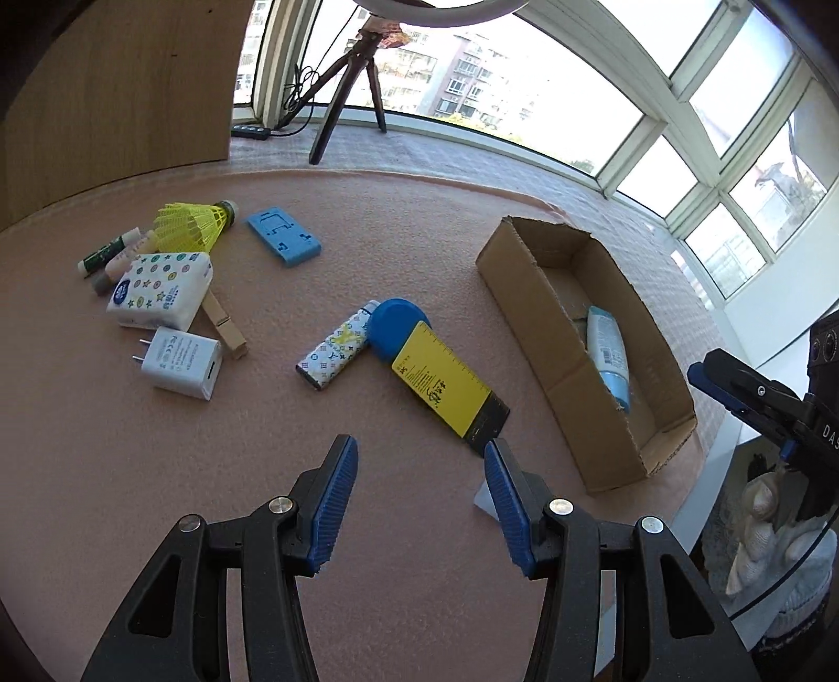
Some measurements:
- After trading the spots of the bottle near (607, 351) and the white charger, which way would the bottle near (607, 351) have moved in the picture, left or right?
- Left
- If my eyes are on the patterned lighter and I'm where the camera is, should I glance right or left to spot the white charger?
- Left
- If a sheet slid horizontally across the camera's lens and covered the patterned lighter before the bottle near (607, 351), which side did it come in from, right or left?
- Left
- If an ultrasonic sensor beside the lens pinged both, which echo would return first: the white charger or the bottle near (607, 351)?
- The white charger
